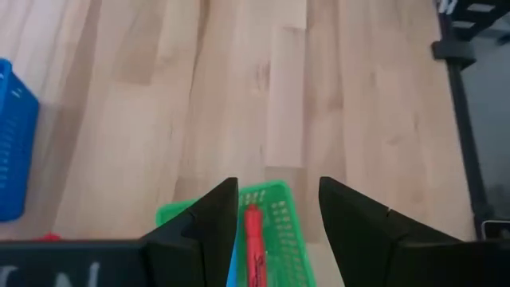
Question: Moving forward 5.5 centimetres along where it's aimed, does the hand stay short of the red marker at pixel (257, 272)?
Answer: yep

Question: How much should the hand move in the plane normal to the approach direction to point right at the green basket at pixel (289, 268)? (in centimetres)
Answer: right by 2.0 centimetres / down by 13.5 centimetres

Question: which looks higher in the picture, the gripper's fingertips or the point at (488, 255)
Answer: the gripper's fingertips

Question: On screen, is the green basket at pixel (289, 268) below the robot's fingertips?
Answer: yep

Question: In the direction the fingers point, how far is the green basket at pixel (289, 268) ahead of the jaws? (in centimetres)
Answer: 9.1 centimetres

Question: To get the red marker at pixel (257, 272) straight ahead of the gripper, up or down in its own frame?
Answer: down

